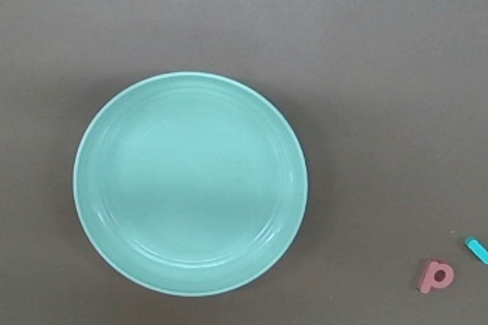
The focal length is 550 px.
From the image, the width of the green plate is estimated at one hundred ninety-seven millimetres.
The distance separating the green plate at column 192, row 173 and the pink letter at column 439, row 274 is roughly two hundred forty-three millimetres.
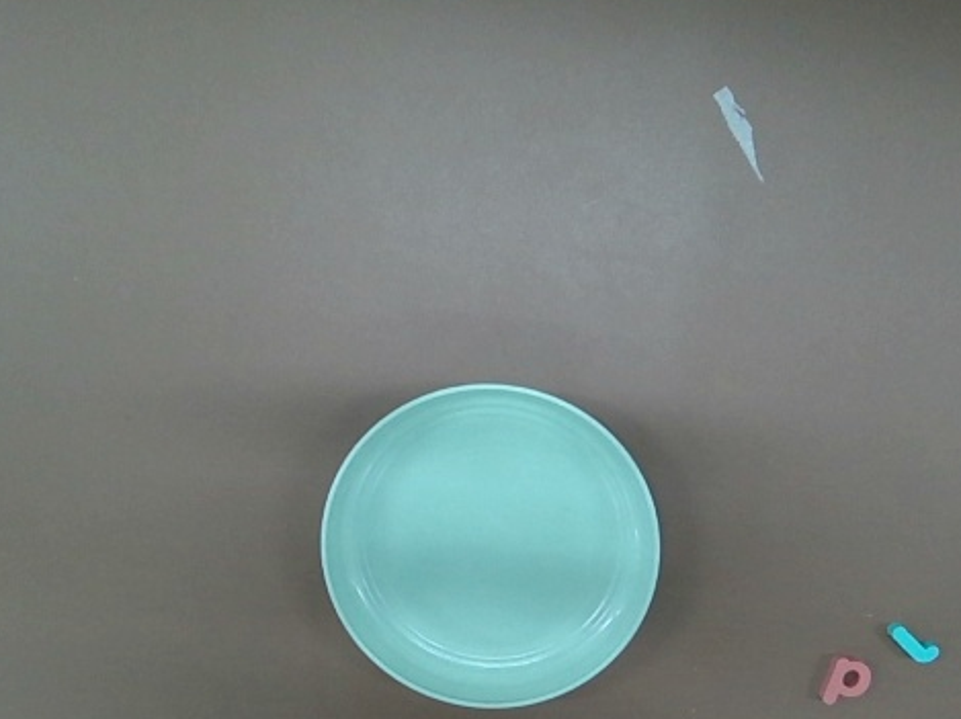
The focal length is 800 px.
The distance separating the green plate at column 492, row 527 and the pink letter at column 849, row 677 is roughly two hundred forty-four millimetres.
